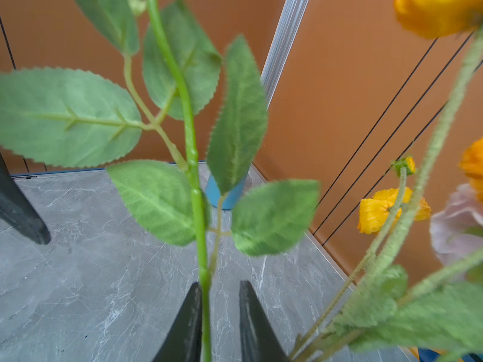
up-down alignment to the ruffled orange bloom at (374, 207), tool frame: 50 mm down
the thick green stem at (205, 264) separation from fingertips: 20 mm
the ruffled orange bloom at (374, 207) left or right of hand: right
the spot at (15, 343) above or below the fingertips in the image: below
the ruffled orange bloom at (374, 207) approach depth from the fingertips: 129 mm
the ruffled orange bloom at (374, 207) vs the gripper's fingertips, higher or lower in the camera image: higher
